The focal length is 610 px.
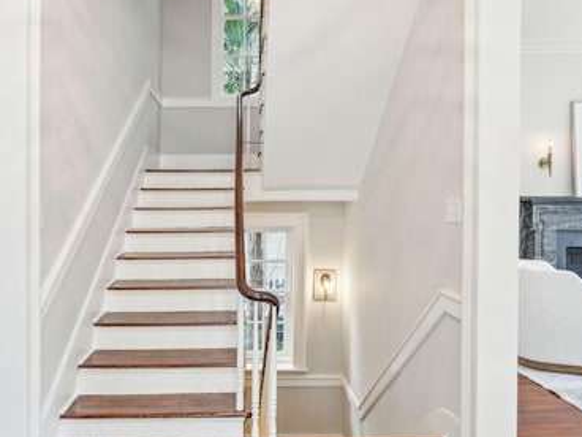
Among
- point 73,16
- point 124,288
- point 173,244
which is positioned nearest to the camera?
point 73,16

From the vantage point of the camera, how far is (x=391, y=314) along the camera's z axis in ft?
13.3

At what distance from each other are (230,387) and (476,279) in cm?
137

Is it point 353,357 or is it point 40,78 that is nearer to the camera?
point 40,78

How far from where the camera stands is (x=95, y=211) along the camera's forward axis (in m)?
3.50

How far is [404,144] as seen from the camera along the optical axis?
11.9ft

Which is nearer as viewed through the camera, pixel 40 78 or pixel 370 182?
pixel 40 78

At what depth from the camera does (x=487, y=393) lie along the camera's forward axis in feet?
8.54

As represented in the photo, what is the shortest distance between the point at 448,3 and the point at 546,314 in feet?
7.93

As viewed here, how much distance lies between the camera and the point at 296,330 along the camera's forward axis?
6.11 metres

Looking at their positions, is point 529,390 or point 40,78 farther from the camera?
point 529,390

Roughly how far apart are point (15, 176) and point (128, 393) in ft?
4.31

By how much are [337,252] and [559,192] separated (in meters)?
2.19

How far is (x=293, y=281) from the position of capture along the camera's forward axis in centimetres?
609

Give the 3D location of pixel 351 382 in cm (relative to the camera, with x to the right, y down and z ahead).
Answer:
(54, 147, 557)

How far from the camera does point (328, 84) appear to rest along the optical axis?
3.86 meters

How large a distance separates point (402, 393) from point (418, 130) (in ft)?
5.16

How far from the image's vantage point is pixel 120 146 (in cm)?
421

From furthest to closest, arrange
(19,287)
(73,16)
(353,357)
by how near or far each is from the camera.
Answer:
1. (353,357)
2. (73,16)
3. (19,287)

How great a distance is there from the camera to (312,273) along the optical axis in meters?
6.03

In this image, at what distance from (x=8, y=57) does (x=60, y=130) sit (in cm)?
52

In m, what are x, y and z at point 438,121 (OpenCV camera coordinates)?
(0.71, -0.47, 3.02)

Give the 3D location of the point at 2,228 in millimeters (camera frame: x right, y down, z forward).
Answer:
(-1149, 41, 2374)
